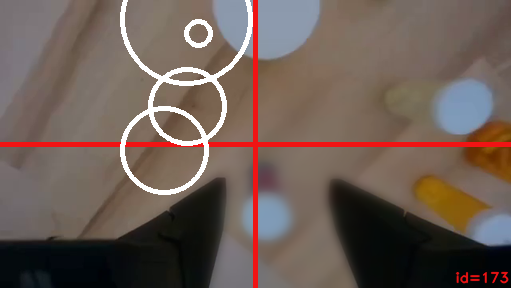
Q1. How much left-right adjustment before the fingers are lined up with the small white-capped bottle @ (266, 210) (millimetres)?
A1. Left 6mm.

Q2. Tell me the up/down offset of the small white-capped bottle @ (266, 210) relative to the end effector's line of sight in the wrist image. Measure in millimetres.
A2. Down 23mm.

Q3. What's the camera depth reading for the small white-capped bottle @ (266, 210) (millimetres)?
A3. 136mm.

